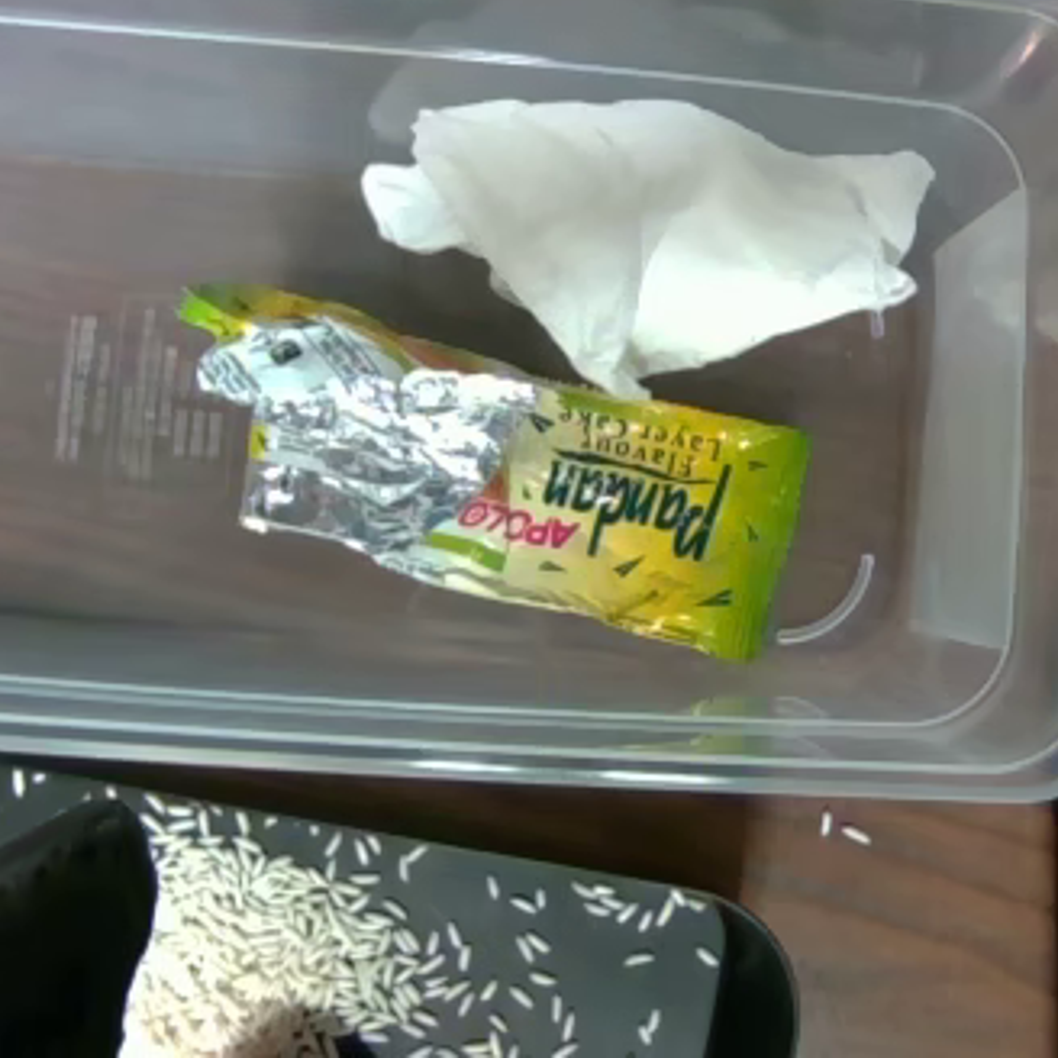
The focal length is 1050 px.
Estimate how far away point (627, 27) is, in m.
0.184
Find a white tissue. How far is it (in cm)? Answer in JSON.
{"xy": [685, 240], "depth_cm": 20.8}
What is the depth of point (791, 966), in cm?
25.3
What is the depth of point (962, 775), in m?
0.163
